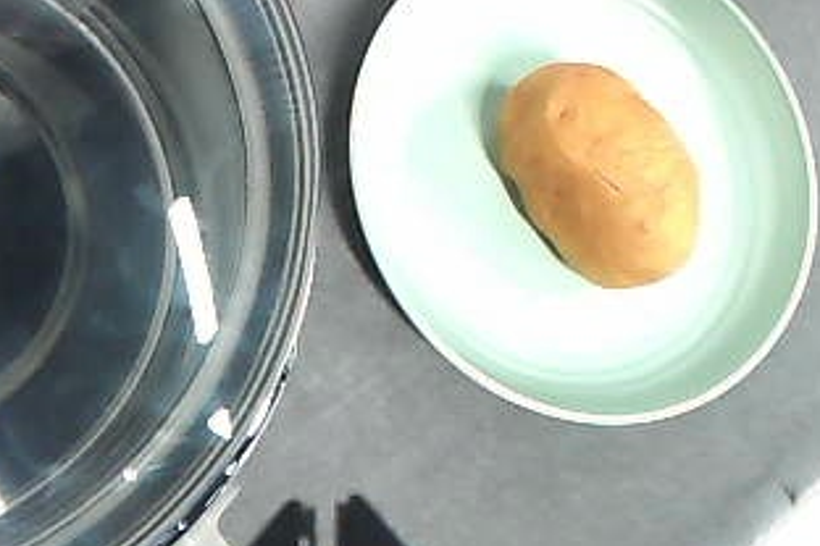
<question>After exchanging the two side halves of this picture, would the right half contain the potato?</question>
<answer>No</answer>
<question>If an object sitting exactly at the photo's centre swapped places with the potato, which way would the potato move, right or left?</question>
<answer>Left</answer>
